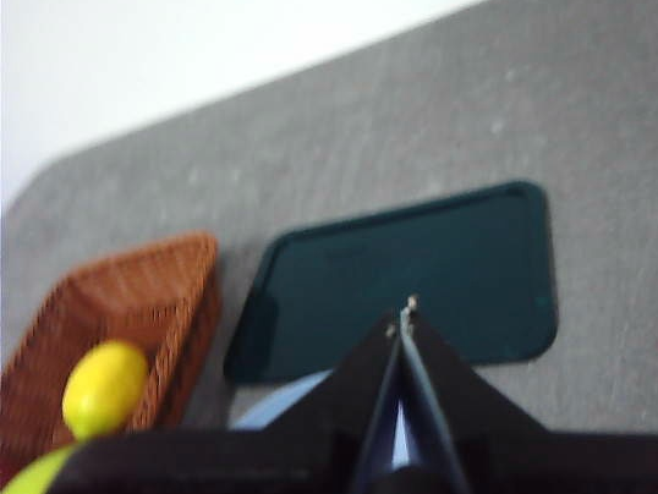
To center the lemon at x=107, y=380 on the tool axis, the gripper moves 22.3 cm left and 19.6 cm down.
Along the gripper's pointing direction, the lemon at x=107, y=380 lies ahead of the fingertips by 24.3 cm.
